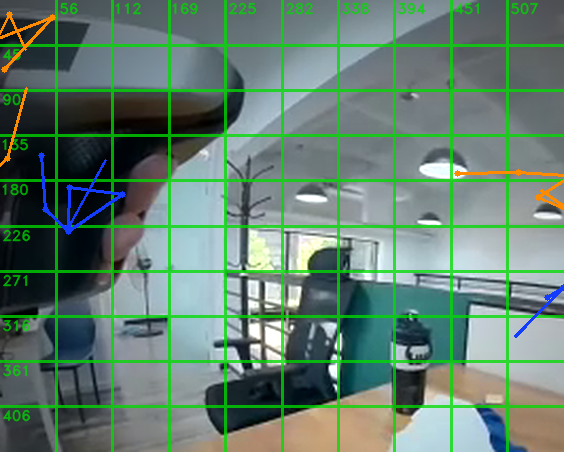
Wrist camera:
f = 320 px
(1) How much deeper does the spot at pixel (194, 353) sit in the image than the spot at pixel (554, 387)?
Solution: 9.6 feet.
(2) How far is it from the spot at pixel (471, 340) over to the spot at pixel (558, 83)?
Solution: 11.9 feet.
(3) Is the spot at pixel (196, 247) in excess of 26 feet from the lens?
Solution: No.
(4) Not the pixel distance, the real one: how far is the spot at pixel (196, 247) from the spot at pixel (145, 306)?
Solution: 7.2 feet.
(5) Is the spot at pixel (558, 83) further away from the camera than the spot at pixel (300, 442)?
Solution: Yes.
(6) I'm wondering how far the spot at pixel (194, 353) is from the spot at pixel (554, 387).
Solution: 11.4 feet.
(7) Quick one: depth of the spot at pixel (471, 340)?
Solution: 2.6 feet.
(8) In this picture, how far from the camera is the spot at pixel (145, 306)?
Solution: 16.7 feet.
